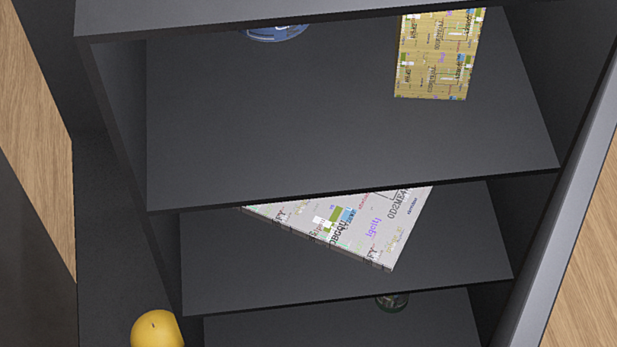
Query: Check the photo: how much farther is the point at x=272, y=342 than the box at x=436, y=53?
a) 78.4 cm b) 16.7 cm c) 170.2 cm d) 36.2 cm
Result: d) 36.2 cm
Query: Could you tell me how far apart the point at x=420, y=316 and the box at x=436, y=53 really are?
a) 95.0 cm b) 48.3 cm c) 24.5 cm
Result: b) 48.3 cm
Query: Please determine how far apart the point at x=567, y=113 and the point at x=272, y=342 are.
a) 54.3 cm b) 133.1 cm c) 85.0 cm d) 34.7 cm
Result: a) 54.3 cm
